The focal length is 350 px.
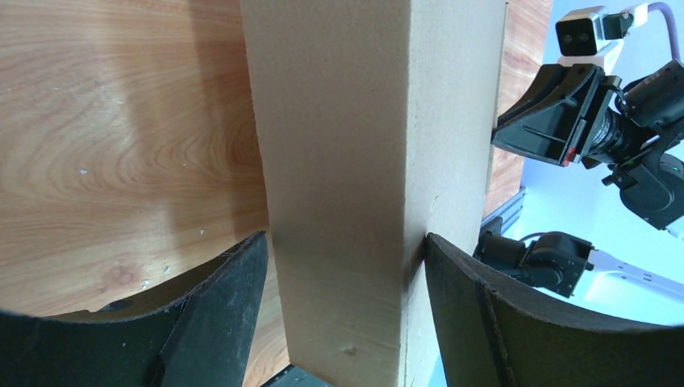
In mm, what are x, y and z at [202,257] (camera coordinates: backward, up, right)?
(-184, -32, -77)

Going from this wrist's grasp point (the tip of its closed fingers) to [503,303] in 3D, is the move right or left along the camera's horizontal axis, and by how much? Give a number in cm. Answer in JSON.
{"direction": "right", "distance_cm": 3.6}

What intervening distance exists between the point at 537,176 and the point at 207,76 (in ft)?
2.598

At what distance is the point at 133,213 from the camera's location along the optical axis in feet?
0.500

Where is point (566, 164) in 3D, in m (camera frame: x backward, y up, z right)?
(-0.354, 0.034, 0.223)

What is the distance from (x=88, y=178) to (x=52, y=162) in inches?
0.50

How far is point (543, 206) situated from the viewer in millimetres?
790

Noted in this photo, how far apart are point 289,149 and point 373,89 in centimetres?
4.0

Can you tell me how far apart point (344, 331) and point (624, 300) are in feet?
1.536

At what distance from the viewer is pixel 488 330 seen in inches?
3.20

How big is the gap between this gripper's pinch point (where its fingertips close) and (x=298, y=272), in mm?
27

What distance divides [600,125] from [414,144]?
323mm

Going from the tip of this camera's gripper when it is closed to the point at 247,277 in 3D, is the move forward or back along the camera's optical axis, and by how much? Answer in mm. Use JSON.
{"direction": "back", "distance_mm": 32}

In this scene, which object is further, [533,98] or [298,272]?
[533,98]

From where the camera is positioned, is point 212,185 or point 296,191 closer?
point 296,191

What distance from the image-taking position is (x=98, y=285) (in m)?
0.147

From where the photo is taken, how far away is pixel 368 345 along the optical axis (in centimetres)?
15.4

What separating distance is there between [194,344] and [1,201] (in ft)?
0.325

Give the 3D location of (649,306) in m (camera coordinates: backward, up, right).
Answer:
(-0.432, -0.137, 0.378)

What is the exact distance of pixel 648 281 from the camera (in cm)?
43.6

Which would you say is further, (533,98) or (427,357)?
(533,98)

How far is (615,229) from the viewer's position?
71.0 cm

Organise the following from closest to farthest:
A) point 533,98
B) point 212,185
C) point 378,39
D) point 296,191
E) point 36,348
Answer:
point 36,348
point 378,39
point 296,191
point 212,185
point 533,98

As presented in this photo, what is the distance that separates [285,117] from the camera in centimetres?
12.7

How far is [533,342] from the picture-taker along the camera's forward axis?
0.204 ft

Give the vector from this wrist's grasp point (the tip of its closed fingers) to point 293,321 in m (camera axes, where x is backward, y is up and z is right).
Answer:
(-0.020, -0.043, -0.025)

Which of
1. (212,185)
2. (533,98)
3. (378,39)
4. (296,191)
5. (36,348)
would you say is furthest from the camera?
(533,98)
